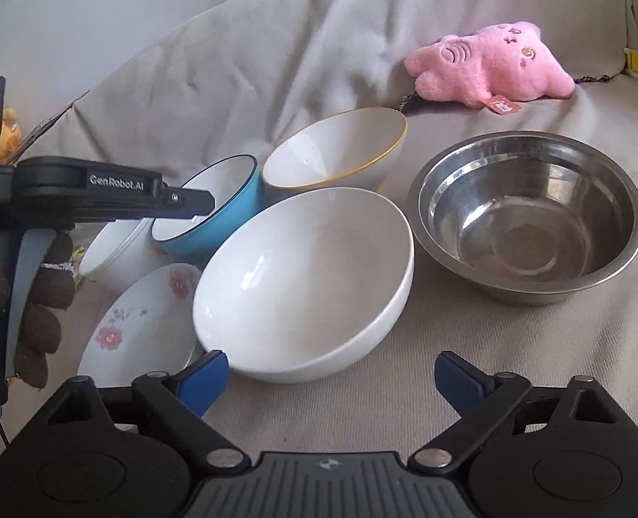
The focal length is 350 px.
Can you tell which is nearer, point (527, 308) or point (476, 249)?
point (527, 308)

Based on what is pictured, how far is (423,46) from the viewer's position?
0.461 meters

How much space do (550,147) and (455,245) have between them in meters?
0.118

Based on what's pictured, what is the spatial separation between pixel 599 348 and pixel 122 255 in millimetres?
448

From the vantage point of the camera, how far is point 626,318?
162mm

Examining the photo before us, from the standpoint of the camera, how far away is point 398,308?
0.639 feet

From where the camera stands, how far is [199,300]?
0.807 feet

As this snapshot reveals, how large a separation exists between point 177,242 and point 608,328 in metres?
0.360

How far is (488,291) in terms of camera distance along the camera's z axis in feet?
0.664

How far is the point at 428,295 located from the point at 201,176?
0.310m

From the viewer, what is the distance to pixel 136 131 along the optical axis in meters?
0.530

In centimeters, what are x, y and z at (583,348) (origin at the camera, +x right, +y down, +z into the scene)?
(16.4, 5.4, 16.8)

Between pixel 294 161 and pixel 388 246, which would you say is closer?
pixel 388 246

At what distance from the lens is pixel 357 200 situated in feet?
0.867

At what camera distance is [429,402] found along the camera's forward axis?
19.1cm

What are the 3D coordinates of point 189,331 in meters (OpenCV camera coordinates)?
(-0.120, 0.066, 0.307)

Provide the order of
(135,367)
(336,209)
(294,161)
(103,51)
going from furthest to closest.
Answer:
(103,51) > (294,161) > (135,367) > (336,209)

